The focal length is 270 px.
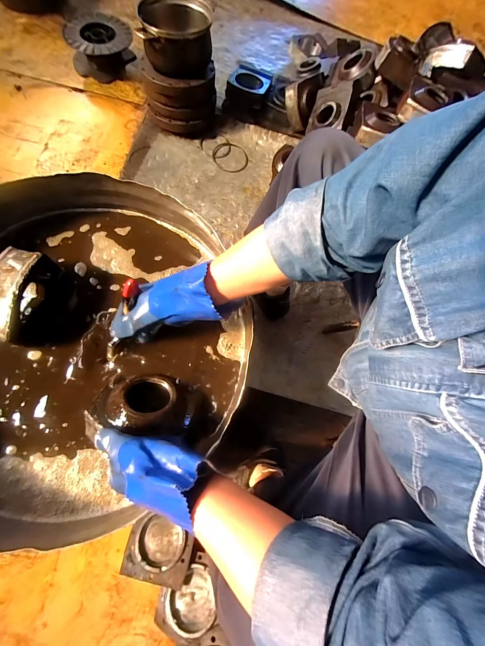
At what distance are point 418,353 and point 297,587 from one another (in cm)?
22.3

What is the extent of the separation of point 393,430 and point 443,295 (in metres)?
0.150

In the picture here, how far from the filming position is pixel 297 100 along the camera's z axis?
96.8 cm

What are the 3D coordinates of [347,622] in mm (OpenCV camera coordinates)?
(78, 226, 215)

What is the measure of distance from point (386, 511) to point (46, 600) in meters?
0.833

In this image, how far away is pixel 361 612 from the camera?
211mm

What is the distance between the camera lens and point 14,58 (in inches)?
41.65

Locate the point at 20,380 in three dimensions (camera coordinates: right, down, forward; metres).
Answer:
(-0.384, 0.099, 0.463)

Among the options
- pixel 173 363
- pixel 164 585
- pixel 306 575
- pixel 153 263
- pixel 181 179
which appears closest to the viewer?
pixel 306 575

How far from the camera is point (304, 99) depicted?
988mm

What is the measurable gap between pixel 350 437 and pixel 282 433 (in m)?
0.393

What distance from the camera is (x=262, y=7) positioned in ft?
3.877

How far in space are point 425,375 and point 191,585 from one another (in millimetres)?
762

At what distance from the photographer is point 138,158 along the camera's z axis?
0.936 metres

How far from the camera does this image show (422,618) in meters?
0.180

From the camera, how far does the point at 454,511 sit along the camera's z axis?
0.206 meters

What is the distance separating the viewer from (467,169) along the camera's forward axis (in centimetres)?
18.7

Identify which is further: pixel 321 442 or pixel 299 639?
pixel 321 442

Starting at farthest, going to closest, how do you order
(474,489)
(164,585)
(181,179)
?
(181,179) > (164,585) > (474,489)

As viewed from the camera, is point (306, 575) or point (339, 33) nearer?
point (306, 575)

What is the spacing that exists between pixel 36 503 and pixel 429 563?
50.9 centimetres

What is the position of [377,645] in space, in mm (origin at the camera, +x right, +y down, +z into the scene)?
(89, 215, 190)
